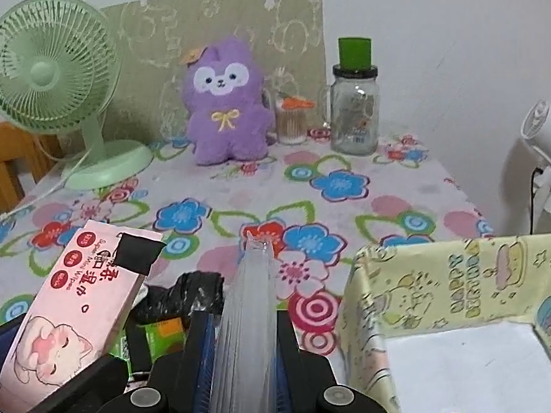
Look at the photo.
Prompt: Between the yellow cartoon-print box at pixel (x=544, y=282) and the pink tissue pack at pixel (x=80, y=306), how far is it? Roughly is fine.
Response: 33 cm

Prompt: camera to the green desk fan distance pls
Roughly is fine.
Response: 44 cm

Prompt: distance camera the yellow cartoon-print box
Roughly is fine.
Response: 24 cm

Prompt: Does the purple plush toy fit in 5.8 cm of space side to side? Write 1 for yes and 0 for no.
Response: 0

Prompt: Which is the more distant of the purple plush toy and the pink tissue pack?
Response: the purple plush toy

